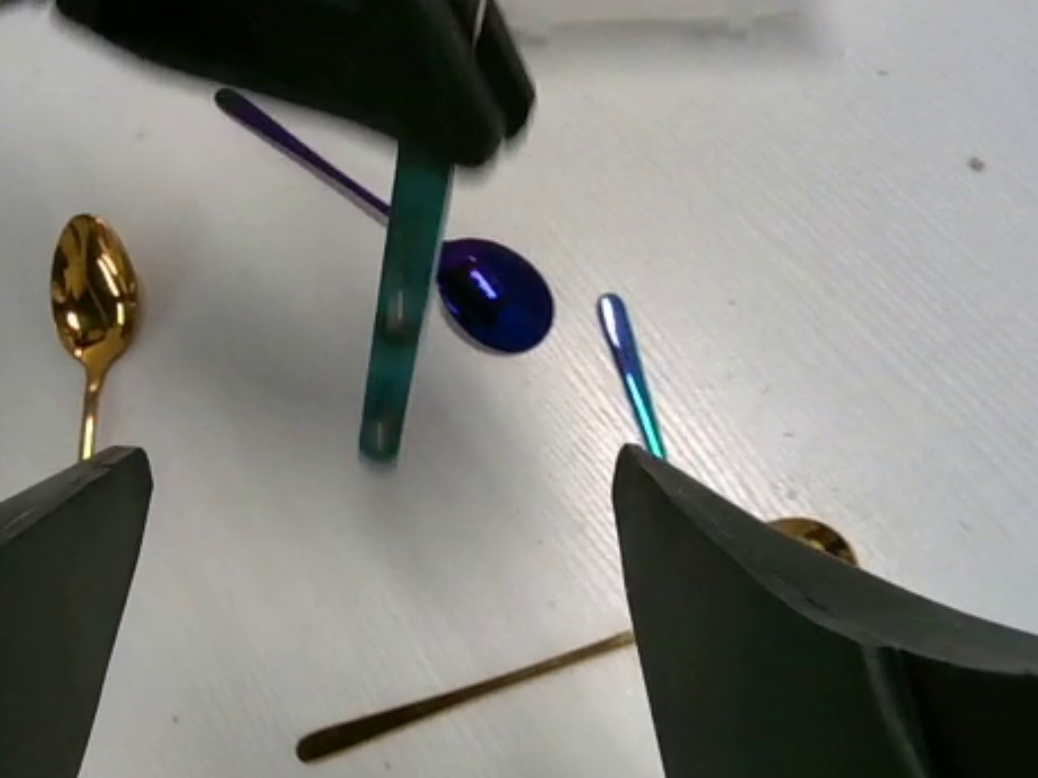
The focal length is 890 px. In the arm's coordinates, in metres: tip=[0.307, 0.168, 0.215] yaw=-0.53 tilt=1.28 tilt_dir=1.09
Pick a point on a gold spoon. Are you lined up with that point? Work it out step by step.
Gold spoon: pixel (460, 699)
Spot straight below the gripper: (493, 614)
Gap right in the image ≈ -0.014 m
Gap up in the image ≈ -0.030 m
Image right, in the arm's axes = (cos(yaw), sin(yaw)) = (cos(-0.53), sin(-0.53)) = (0.863, -0.506)
Image up, in the arm's axes = (-sin(yaw), cos(yaw)) = (0.506, 0.863)
Move = gap right × image right + gap up × image up = -0.014 × (0.863, -0.506) + (-0.030) × (0.506, 0.863) = (-0.027, -0.019) m
Target = tip + move = (0.307, 0.168) + (-0.027, -0.019) = (0.280, 0.149) m
Length of the move = √((-0.027)² + (-0.019)²) = 0.033 m
Lined up (within 0.02 m)? 0.033 ≥ 0.02, so no
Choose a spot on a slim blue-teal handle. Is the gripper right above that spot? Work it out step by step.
Slim blue-teal handle: pixel (627, 372)
Spot straight below the gripper: (493, 614)
Gap right in the image ≈ 0.057 m
Gap up in the image ≈ 0.093 m
Image right, in the arm's axes = (cos(yaw), sin(yaw)) = (cos(-0.53), sin(-0.53)) = (0.863, -0.506)
Image up, in the arm's axes = (-sin(yaw), cos(yaw)) = (0.506, 0.863)
Move = gap right × image right + gap up × image up = 0.057 × (0.863, -0.506) + 0.093 × (0.506, 0.863) = (0.096, 0.051) m
Target = tip + move = (0.307, 0.168) + (0.096, 0.051) = (0.403, 0.219) m
Length of the move = √(0.096² + 0.051²) = 0.109 m
Lined up (within 0.02 m)? 0.109 ≥ 0.02, so no
